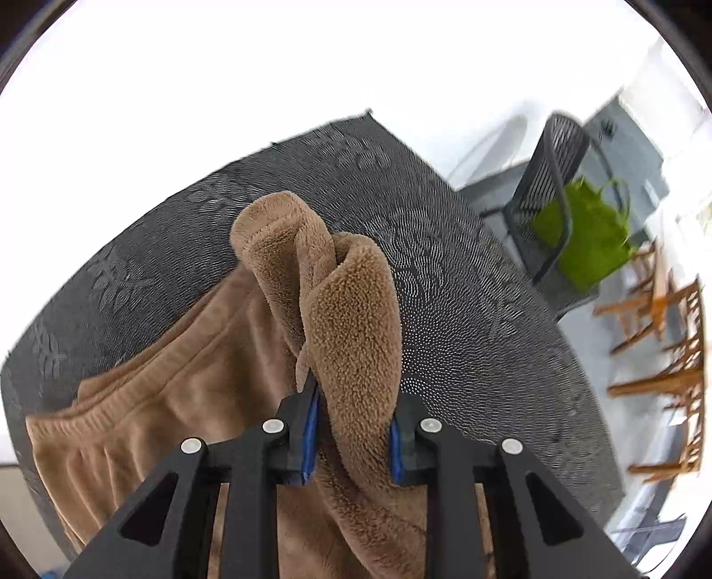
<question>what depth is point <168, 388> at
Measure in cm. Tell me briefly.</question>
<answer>18.9 cm or so.</answer>
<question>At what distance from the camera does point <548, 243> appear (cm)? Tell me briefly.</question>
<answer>I'd say 61.1 cm.</answer>
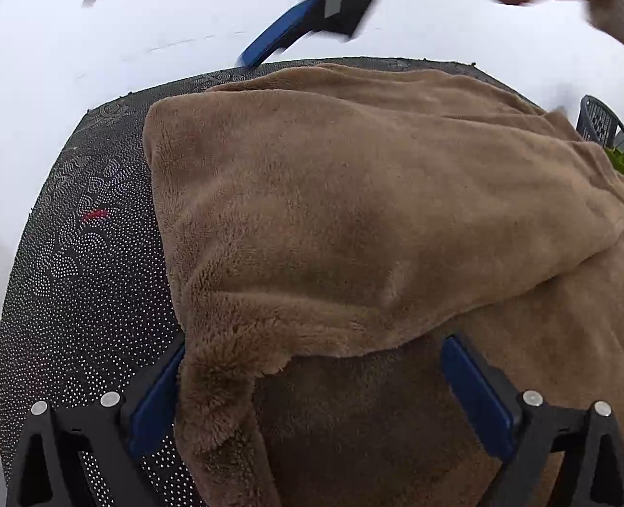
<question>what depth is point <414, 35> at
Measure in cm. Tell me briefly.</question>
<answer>43.8 cm or so.</answer>
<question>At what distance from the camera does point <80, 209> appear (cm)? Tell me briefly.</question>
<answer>I'd say 19.1 cm.</answer>
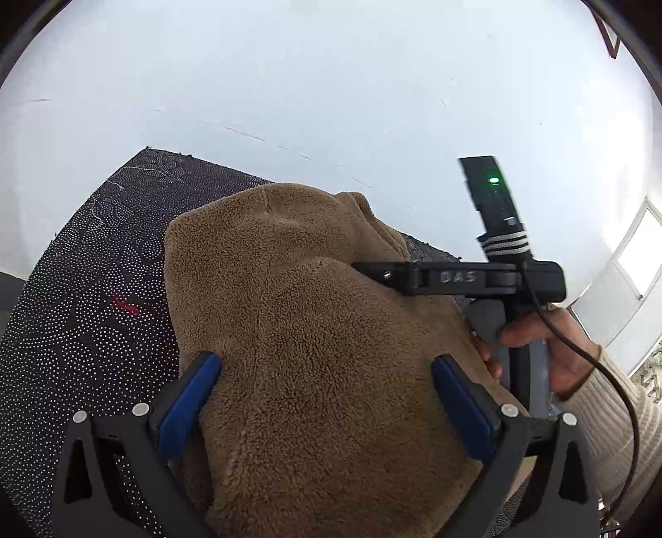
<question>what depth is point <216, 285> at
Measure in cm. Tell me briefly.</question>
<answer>11.8 cm or so.</answer>
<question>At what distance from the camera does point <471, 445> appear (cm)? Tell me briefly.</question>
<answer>I'd say 6.4 cm.</answer>
